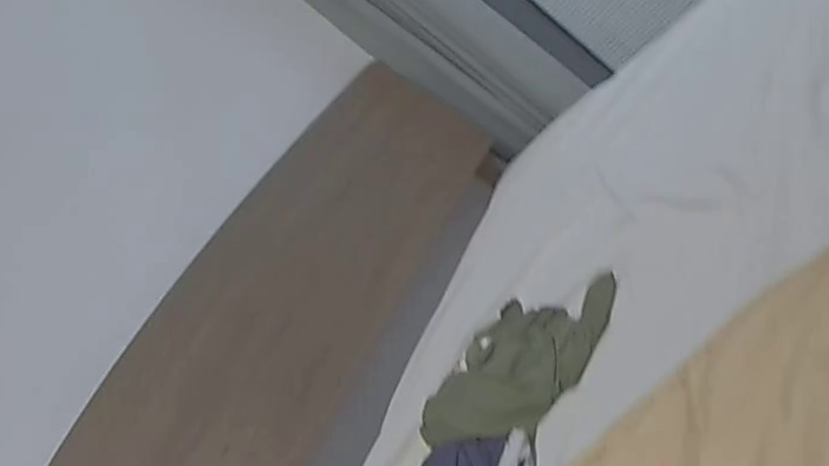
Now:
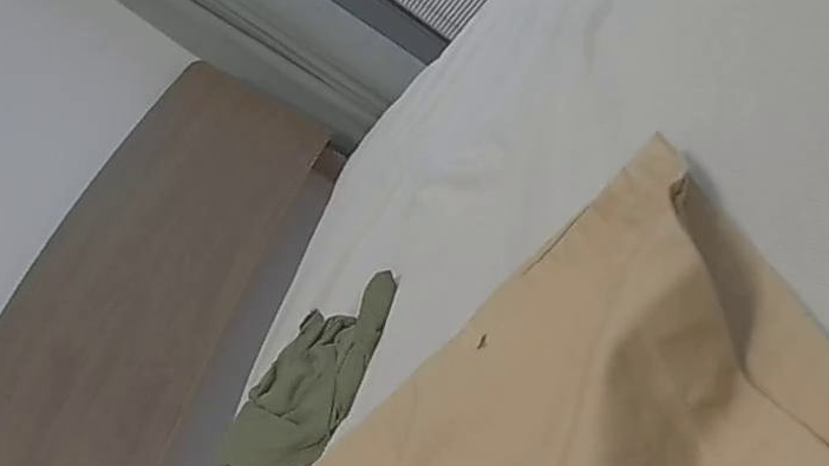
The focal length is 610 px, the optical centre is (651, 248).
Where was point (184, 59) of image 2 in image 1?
[363, 59]
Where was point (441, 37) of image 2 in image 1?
[601, 61]
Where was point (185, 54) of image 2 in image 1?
[365, 54]
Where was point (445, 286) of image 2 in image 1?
[686, 291]
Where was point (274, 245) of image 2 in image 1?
[437, 236]
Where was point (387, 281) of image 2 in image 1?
[610, 281]
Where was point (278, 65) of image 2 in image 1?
[448, 72]
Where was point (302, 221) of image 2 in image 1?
[463, 216]
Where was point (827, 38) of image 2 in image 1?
out of view
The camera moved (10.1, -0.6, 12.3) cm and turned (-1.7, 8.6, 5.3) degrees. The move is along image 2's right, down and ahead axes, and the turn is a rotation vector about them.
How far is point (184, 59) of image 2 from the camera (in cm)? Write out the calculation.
Same point in image 1: (363, 59)
Lens distortion: too large to triangulate
Depth by eye: about 126.2 cm
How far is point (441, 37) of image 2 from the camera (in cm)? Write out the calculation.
Same point in image 1: (601, 61)
Lens distortion: too large to triangulate
Depth by eye: about 149.7 cm
